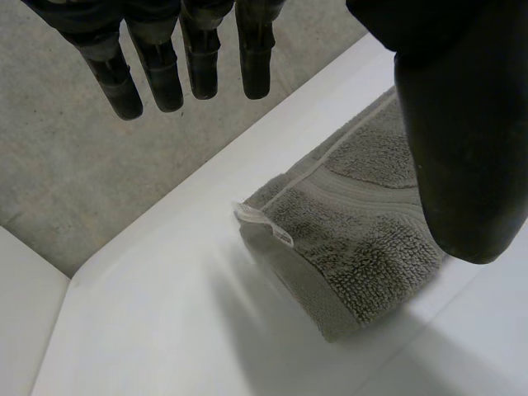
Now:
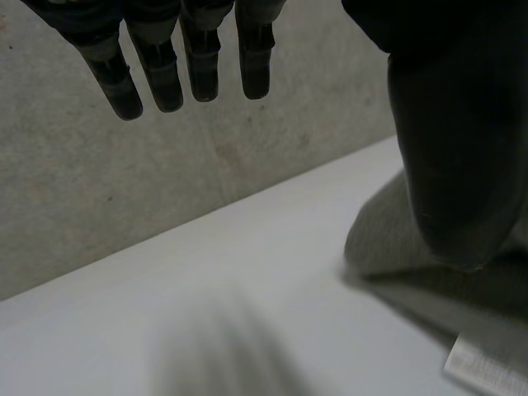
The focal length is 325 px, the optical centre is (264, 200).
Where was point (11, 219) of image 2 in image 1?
[106, 154]
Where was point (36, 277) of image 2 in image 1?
[144, 202]
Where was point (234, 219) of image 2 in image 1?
[306, 100]
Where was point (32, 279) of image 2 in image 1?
[141, 205]
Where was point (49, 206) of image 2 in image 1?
[132, 135]
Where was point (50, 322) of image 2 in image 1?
[182, 222]
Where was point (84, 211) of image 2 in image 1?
[164, 132]
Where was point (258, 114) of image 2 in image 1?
out of view
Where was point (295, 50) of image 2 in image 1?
out of view
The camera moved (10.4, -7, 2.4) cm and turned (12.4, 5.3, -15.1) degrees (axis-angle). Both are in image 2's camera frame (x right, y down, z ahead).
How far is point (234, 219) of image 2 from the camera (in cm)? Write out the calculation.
Match in image 1: (306, 100)
Lens distortion: small
Corrected for the turn = (306, 100) rotated by (-12.4, -5.3, 15.1) degrees = (289, 183)
Disparity in x = 289 - 234 = 55 px
Pixels from centre = 289 - 264 = 25 px
Depth = (focal length · move right - pixels from centre · move ahead) / disparity = (325 · 10.4 - 25 · 2.4) / 55 = (3380 - 60) / 55 = 3320 / 55 = 60.4 cm
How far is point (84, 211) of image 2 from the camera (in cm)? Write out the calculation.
Match in image 1: (164, 132)
Lens distortion: small
Corrected for the turn = (164, 132) rotated by (-12.4, -5.3, 15.1) degrees = (146, 174)
Disparity in x = 146 - 84 = 62 px
Pixels from centre = 146 - 264 = -118 px
Depth = (focal length · move right - pixels from centre · move ahead) / disparity = (325 · 10.4 - (-118) · 2.4) / 62 = (3380 - (-283.2)) / 62 = 3663.2 / 62 = 59.1 cm
